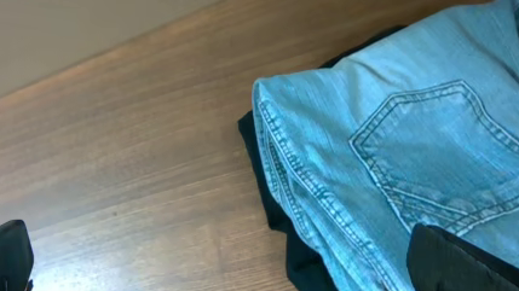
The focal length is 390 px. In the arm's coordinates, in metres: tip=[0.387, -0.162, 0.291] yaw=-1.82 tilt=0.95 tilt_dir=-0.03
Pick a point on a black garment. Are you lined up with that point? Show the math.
Black garment: pixel (311, 256)
Where the gripper would land if lowered straight down: (321, 287)
Gap right in the image ≈ -0.006 m
Gap up in the image ≈ 0.022 m
Image right, in the arm's axes = (cos(yaw), sin(yaw)) = (cos(-1.82), sin(-1.82)) = (-0.247, -0.969)
Image up, in the arm's axes = (-sin(yaw), cos(yaw)) = (0.969, -0.247)
Move = gap right · image right + gap up · image up = -0.006 · (-0.247, -0.969) + 0.022 · (0.969, -0.247) = (0.023, 0.000) m
Goal = tip + move = (0.387, -0.162) + (0.023, 0.000) = (0.410, -0.162) m
Length of the move = √(0.023² + 0.000²) = 0.023 m
Lined up (within 0.02 m)? 0.023 ≥ 0.02, so no
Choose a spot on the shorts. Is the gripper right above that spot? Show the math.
Shorts: pixel (426, 140)
Where the gripper would land if lowered straight down: (321, 287)
Gap right in the image ≈ 0.098 m
Gap up in the image ≈ 0.111 m
Image right, in the arm's axes = (cos(yaw), sin(yaw)) = (cos(-1.82), sin(-1.82)) = (-0.247, -0.969)
Image up, in the arm's axes = (-sin(yaw), cos(yaw)) = (0.969, -0.247)
Move = gap right · image right + gap up · image up = 0.098 · (-0.247, -0.969) + 0.111 · (0.969, -0.247) = (0.083, -0.122) m
Goal = tip + move = (0.387, -0.162) + (0.083, -0.122) = (0.470, -0.284) m
Length of the move = √(0.083² + (-0.122)²) = 0.148 m
Lined up (within 0.02 m)? 0.148 ≥ 0.02, so no
